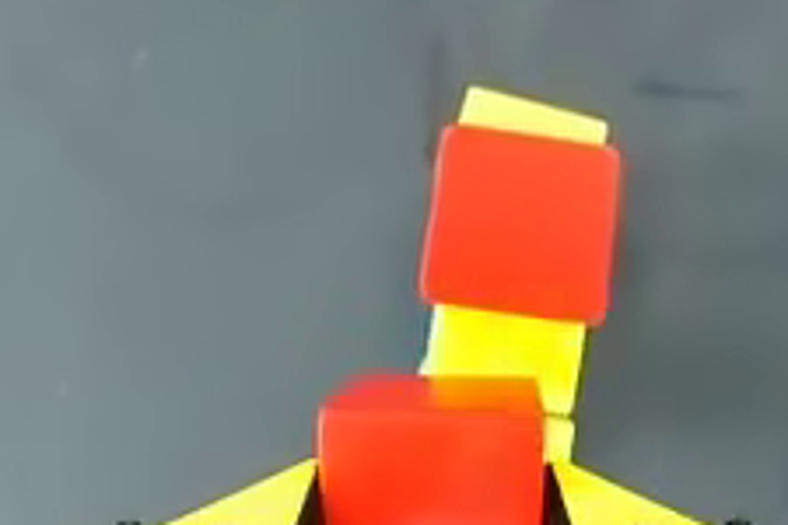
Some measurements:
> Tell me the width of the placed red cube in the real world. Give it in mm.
My estimate is 30 mm.
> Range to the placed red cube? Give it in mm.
Approximately 118 mm.
